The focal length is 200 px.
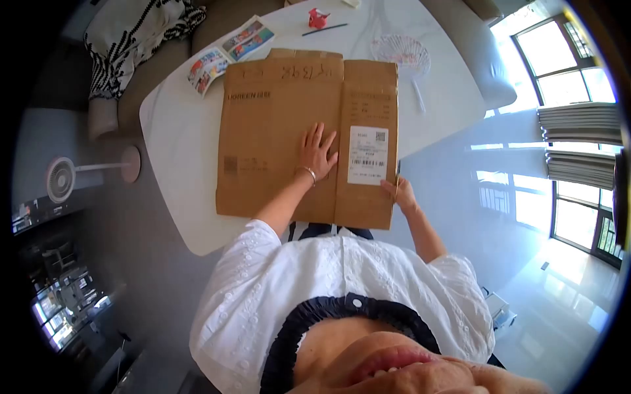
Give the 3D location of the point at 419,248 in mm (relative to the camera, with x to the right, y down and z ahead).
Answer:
(226, 115, 416)

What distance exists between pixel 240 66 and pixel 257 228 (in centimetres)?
51.3

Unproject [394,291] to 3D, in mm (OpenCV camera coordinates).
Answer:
(85, 109, 208)

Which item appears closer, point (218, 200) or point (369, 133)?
point (369, 133)

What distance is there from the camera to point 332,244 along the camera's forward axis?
0.995ft

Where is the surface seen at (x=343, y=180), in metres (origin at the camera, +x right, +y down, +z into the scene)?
(0.058, -0.048, 0.532)

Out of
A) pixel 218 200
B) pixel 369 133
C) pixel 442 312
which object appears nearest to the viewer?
pixel 442 312

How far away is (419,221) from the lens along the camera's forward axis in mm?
431

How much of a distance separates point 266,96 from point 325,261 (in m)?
0.479

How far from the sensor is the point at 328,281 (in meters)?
0.222

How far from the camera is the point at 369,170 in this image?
0.514 meters

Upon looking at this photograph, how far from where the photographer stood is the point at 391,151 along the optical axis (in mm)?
497

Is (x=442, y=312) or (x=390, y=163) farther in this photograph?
(x=390, y=163)

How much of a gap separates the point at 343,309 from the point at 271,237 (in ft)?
0.545

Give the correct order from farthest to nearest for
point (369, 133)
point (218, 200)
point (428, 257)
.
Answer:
point (218, 200) > point (369, 133) > point (428, 257)

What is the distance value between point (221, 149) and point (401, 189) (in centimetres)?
51.7

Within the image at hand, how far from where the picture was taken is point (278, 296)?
189 millimetres

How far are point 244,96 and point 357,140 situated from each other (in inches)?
13.94

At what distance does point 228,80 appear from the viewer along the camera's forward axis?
1.639 feet

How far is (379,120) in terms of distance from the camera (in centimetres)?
49.1

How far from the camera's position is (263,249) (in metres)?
0.274

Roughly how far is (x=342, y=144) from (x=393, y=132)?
0.141 m
